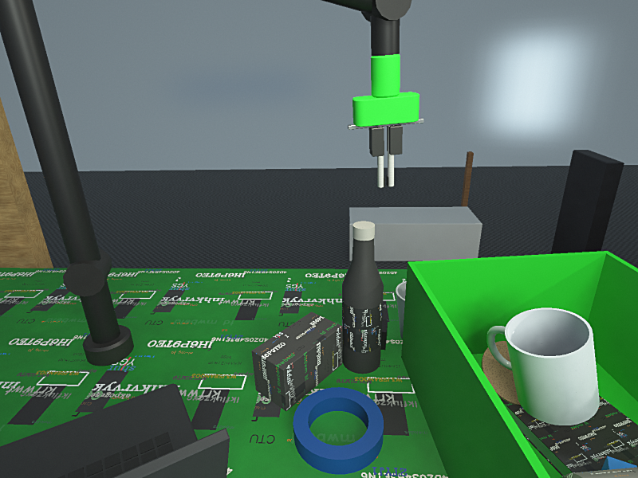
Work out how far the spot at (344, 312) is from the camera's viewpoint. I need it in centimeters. 60.6 cm
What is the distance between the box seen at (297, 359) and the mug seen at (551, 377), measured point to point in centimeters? 30.1 cm
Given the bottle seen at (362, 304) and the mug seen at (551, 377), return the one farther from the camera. The bottle
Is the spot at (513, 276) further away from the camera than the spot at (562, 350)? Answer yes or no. Yes
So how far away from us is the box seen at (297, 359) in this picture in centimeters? 55.3 cm
